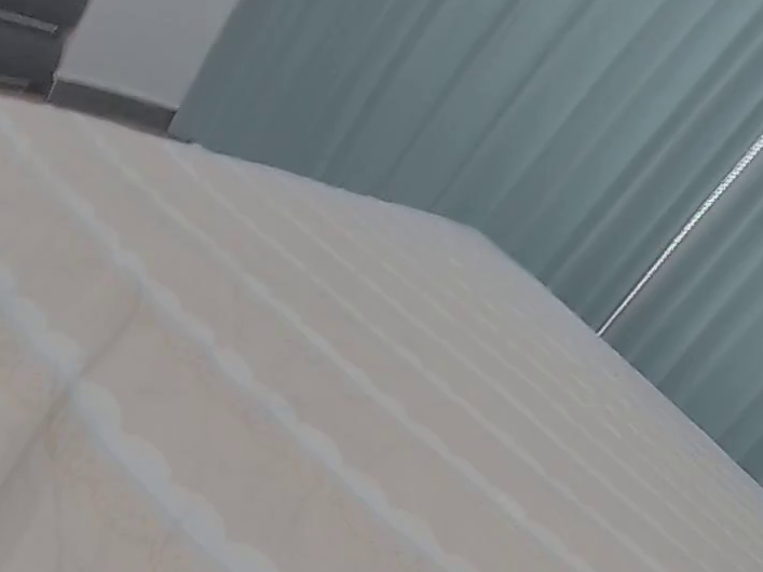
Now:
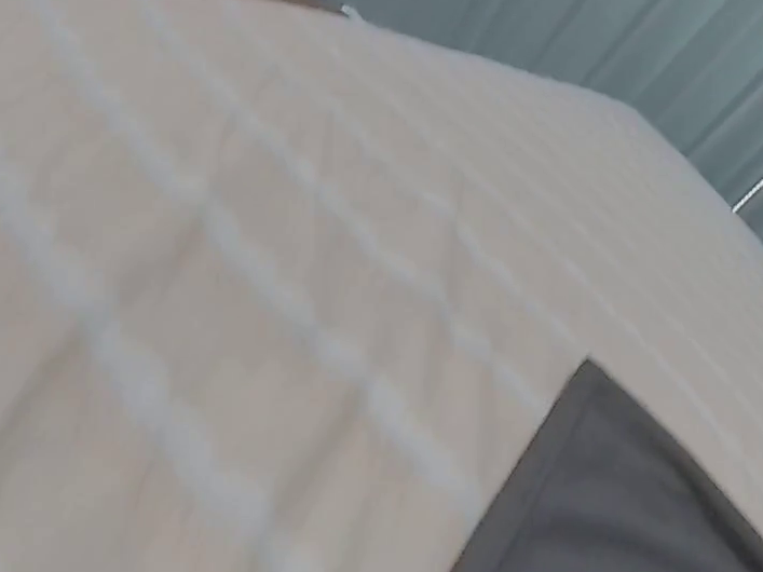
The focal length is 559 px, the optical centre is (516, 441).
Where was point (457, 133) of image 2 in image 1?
[171, 243]
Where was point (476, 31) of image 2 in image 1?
[321, 164]
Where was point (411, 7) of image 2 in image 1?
[256, 141]
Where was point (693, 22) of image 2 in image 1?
[541, 140]
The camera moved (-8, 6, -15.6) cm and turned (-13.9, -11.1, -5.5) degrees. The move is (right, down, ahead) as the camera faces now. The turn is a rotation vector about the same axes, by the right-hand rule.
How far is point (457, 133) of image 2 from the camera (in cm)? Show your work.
In image 1: (171, 243)
Lens distortion: too large to triangulate
Depth by eye: about 43.2 cm
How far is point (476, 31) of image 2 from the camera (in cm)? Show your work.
In image 1: (321, 164)
Lens distortion: too large to triangulate
Depth by eye: about 148.6 cm
